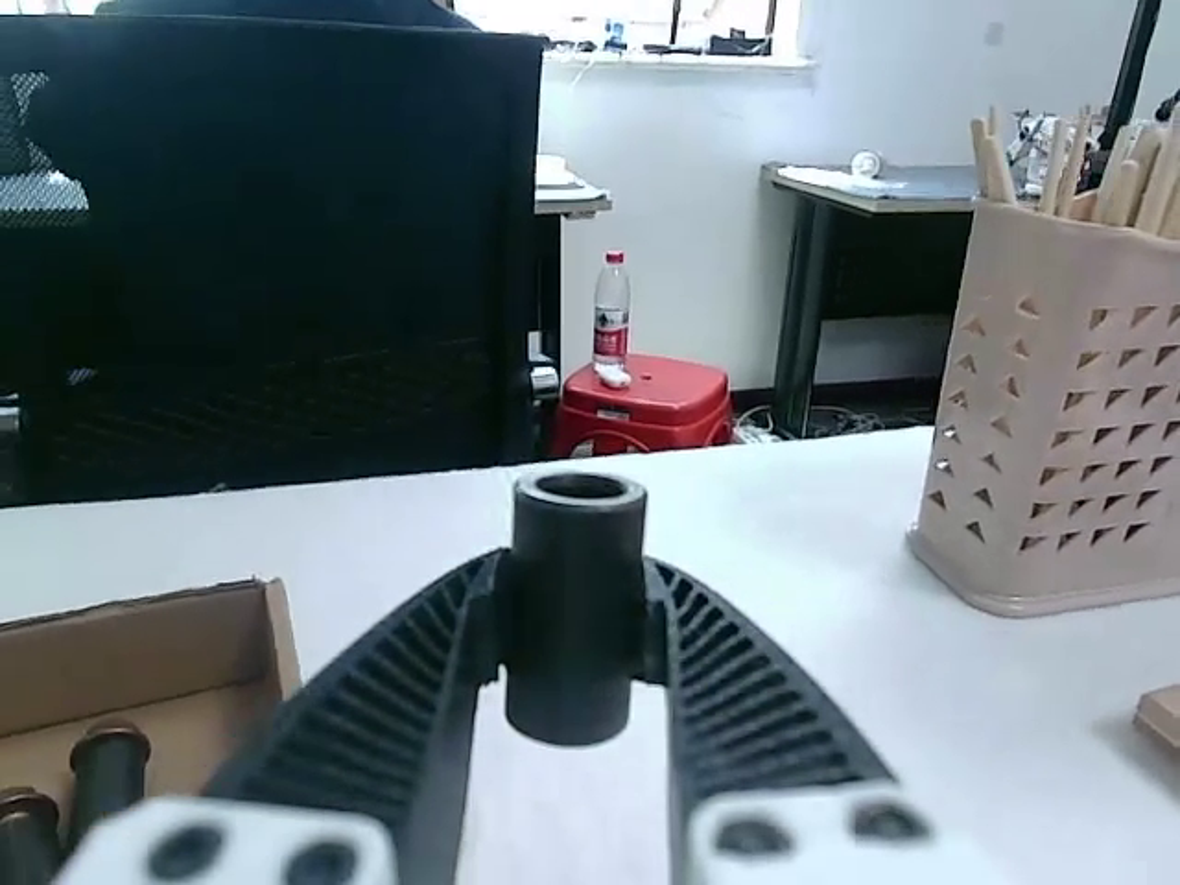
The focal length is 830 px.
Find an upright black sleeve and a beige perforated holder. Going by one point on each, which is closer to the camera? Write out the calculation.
Upright black sleeve: at (576, 653), depth: about 12.0 cm
Beige perforated holder: at (1070, 445), depth: about 30.0 cm
Compare the depths: 12.0 < 30.0
Closer: upright black sleeve
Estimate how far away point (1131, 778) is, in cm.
26.3
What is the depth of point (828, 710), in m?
0.094
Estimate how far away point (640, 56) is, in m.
1.623
